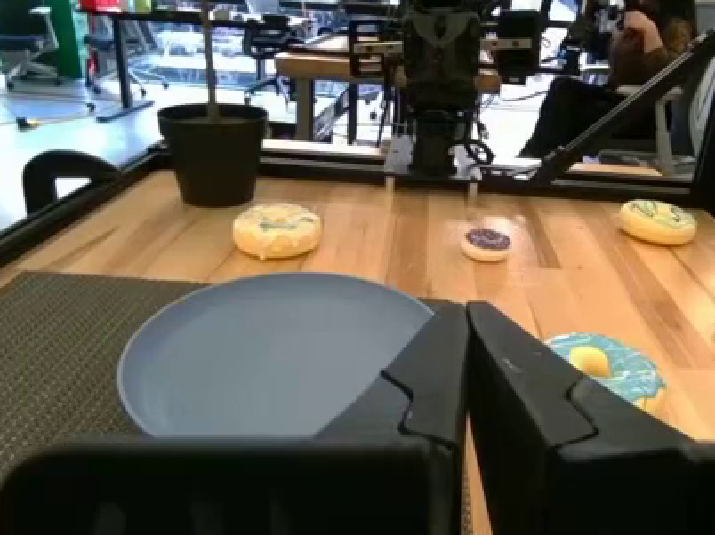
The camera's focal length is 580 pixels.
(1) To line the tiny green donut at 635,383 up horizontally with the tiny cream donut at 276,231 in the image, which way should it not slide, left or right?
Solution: right
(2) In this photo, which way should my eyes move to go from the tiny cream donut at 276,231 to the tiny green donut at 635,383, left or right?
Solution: right
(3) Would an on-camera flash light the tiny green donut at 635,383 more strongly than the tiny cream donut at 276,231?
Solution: yes
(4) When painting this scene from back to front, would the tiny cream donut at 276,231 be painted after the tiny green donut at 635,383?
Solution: no
